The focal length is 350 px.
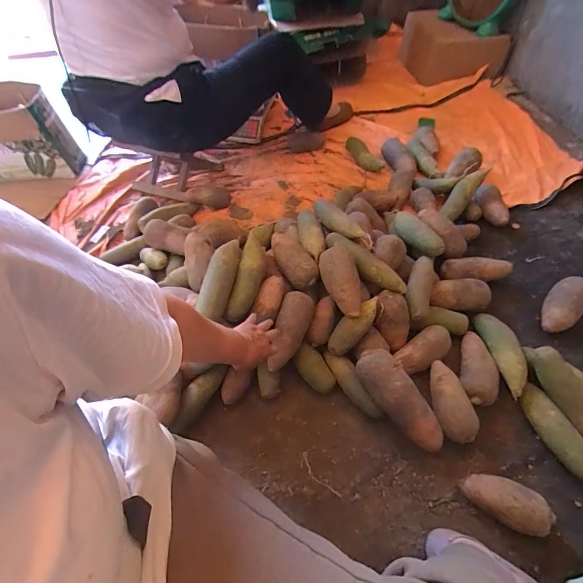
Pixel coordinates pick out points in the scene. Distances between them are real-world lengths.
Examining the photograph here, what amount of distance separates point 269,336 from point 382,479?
1.141ft

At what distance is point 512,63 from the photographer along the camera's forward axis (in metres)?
1.336

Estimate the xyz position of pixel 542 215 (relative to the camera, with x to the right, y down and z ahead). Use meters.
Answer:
(0.721, -0.220, 1.013)

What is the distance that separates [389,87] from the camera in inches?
58.34

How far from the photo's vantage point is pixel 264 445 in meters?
0.717

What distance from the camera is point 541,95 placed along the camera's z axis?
50.56 inches

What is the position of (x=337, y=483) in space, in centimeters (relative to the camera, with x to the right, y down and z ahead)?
(8.8, 36.7, 67.2)

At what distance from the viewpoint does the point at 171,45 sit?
0.780 meters

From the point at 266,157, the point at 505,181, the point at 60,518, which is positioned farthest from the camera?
the point at 266,157

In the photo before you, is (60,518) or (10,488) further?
(60,518)

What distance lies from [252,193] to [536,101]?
1.112m

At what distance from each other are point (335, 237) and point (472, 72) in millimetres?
1094

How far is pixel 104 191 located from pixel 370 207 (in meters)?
0.860

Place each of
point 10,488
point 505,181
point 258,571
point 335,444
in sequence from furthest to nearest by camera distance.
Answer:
point 505,181 > point 335,444 > point 258,571 > point 10,488

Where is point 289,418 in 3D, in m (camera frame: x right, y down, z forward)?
(-0.005, 0.268, 0.744)

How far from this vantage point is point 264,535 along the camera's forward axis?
0.299m

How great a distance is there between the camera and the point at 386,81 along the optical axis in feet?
4.827

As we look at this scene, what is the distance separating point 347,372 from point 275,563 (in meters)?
0.474

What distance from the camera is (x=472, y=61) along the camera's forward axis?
53.24 inches

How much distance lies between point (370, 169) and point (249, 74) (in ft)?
1.574

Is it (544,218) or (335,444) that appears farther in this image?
(544,218)

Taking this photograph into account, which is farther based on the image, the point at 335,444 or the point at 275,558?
the point at 335,444

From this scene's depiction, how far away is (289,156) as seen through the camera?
125.7cm
